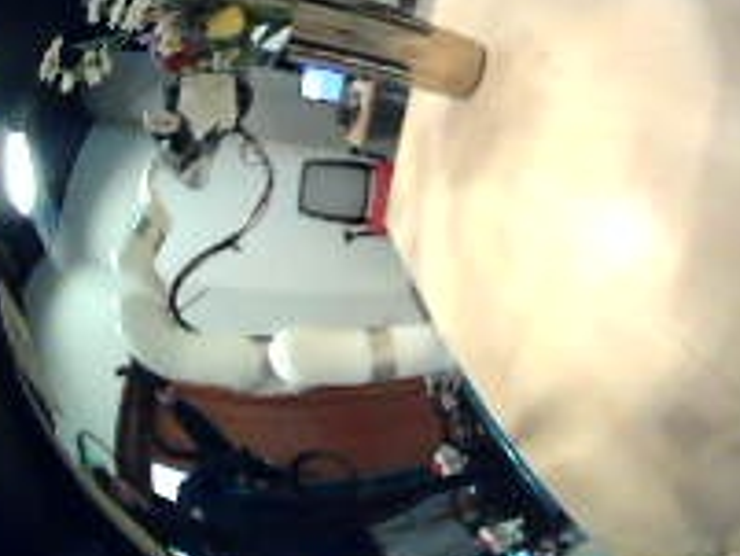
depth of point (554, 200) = 8.2 inches
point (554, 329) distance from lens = 9.1 inches
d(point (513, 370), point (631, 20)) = 14.8 inches
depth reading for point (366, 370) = 19.6 inches
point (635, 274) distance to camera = 5.6 inches
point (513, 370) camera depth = 11.8 inches
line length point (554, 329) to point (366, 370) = 13.1 inches
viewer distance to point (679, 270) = 4.2 inches
